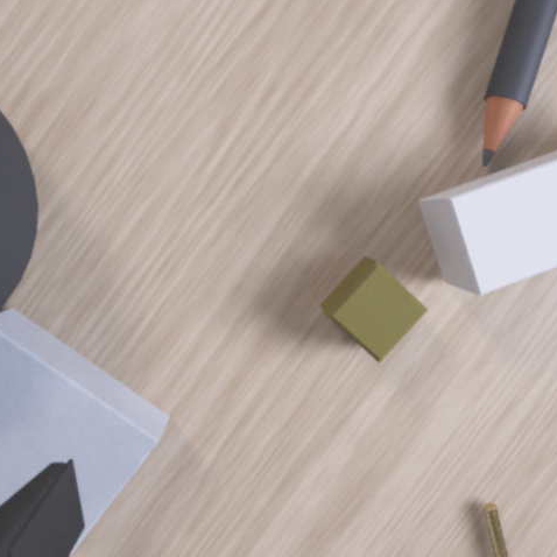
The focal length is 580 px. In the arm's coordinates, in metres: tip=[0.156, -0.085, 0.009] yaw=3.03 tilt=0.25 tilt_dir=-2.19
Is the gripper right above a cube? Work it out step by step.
Cube: pixel (373, 308)
Where the gripper would land: (304, 378)
Gap right in the image ≈ 0.020 m
Gap up in the image ≈ 0.028 m
Image right, in the arm's axes = (cos(yaw), sin(yaw)) = (cos(3.03), sin(3.03)) = (-0.994, 0.111)
Image up, in the arm's axes = (-sin(yaw), cos(yaw)) = (-0.111, -0.994)
Move = gap right × image right + gap up × image up = 0.020 × (-0.994, 0.111) + 0.028 × (-0.111, -0.994) = (-0.023, -0.026) m
Goal = tip + move = (0.156, -0.085) + (-0.023, -0.026) = (0.133, -0.111) m
Length of the move = √((-0.023)² + (-0.026)²) = 0.035 m
Lined up (within 0.02 m)? 0.035 ≥ 0.02, so no
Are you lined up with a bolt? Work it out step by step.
Bolt: pixel (495, 529)
Where the gripper would land: (304, 378)
Gap right in the image ≈ 0.069 m
Gap up in the image ≈ -0.058 m
Image right, in the arm's axes = (cos(yaw), sin(yaw)) = (cos(3.03), sin(3.03)) = (-0.994, 0.111)
Image up, in the arm's axes = (-sin(yaw), cos(yaw)) = (-0.111, -0.994)
Move = gap right × image right + gap up × image up = 0.069 × (-0.994, 0.111) + (-0.058) × (-0.111, -0.994) = (-0.062, 0.065) m
Goal = tip + move = (0.156, -0.085) + (-0.062, 0.065) = (0.094, -0.020) m
Length of the move = √((-0.062)² + 0.065²) = 0.090 m
Lined up (within 0.02 m)? 0.090 ≥ 0.02, so no
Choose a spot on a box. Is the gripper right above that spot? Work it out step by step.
Box: pixel (29, 418)
Where the gripper would land: (304, 378)
Gap right in the image ≈ -0.085 m
Gap up in the image ≈ -0.003 m
Image right, in the arm's axes = (cos(yaw), sin(yaw)) = (cos(3.03), sin(3.03)) = (-0.994, 0.111)
Image up, in the arm's axes = (-sin(yaw), cos(yaw)) = (-0.111, -0.994)
Move = gap right × image right + gap up × image up = -0.085 × (-0.994, 0.111) + (-0.003) × (-0.111, -0.994) = (0.085, -0.006) m
Goal = tip + move = (0.156, -0.085) + (0.085, -0.006) = (0.241, -0.091) m
Length of the move = √(0.085² + (-0.006)²) = 0.085 m
Lined up (within 0.02 m)? 0.085 ≥ 0.02, so no
